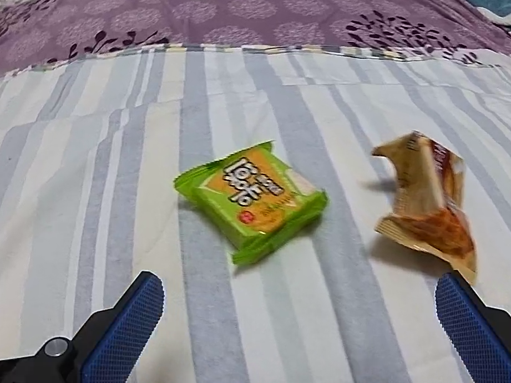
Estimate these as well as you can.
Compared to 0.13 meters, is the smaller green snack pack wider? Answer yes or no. No.
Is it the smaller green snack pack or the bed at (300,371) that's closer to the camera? The bed.
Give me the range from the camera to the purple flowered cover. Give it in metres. 0.60 meters.
